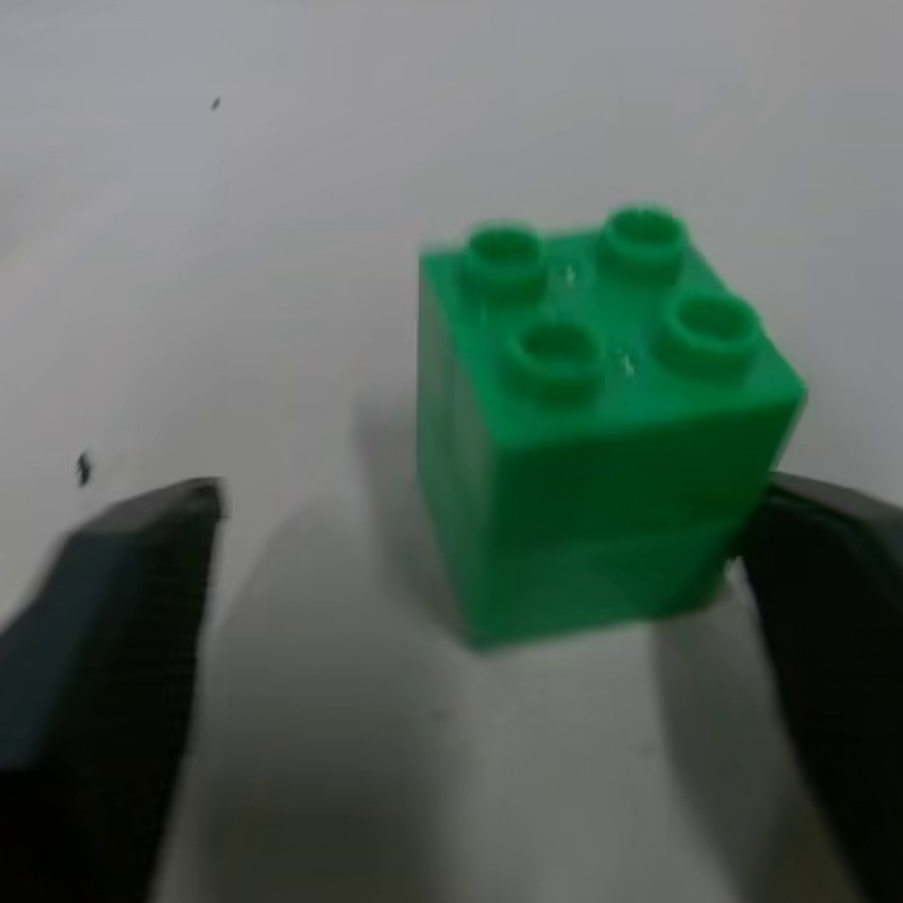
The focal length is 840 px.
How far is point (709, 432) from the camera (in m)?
0.08
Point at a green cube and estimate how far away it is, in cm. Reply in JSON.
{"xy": [603, 424], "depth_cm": 7.7}
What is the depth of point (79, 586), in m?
0.07
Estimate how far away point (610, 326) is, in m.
0.09
